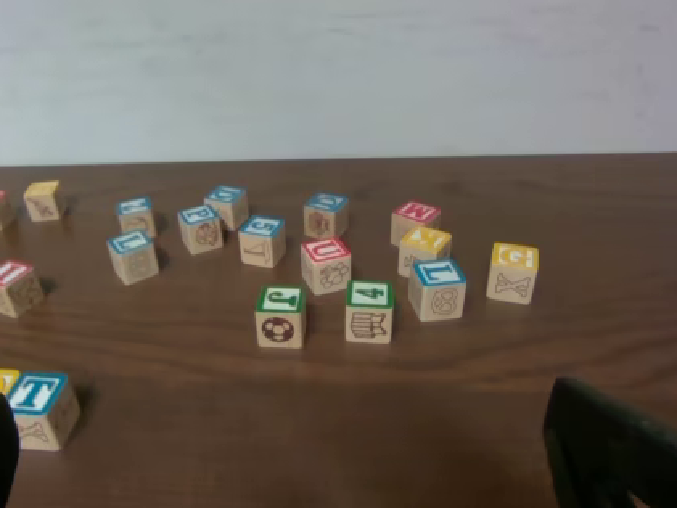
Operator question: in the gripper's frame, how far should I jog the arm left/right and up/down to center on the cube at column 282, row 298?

right 0.8 centimeters and down 10.5 centimeters

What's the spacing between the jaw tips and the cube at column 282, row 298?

25.3 centimeters

